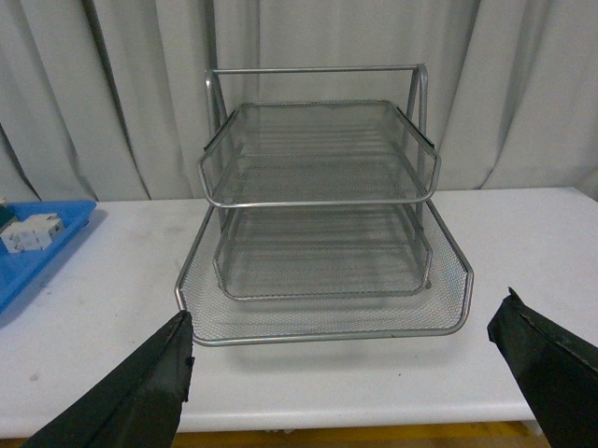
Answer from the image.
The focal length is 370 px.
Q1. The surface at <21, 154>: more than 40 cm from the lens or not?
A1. yes

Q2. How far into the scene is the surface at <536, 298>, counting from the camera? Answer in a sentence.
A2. Seen from the camera, the surface at <536, 298> lies at a depth of 49.0 cm.

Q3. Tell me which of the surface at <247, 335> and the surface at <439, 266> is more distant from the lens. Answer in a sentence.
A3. Between the surface at <247, 335> and the surface at <439, 266>, the greater distance from the camera belongs to the surface at <439, 266>.

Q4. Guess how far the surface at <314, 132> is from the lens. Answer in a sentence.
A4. Relative to the camera, the surface at <314, 132> sits at a depth of 67.2 cm.

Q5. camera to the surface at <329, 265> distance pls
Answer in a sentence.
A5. From the viewpoint of this photo, the surface at <329, 265> is 55.8 cm away.

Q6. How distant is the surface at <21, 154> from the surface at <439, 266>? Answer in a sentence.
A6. Between the surface at <439, 266> and the surface at <21, 154>, the distance is 76.3 cm.

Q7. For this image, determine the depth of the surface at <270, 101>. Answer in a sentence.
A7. The camera's distance to the surface at <270, 101> comes out to 64.1 cm.

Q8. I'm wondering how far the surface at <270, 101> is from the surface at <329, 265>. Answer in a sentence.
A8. From the surface at <329, 265> to the surface at <270, 101> it is 30.3 cm.

